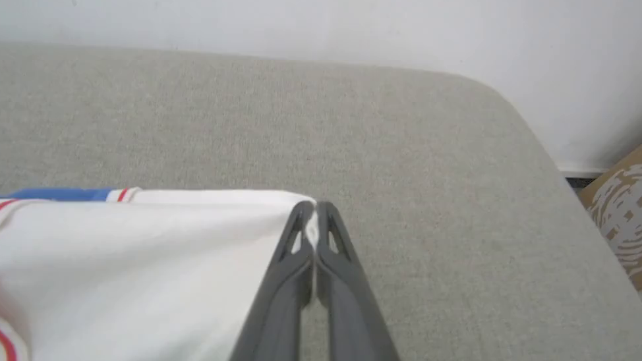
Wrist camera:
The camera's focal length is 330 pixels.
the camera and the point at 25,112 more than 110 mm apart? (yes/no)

yes

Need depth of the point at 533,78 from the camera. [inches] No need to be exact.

22

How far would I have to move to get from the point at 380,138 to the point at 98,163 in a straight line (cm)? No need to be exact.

23

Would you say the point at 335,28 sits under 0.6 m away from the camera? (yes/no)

yes

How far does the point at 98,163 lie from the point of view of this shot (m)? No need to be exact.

0.24

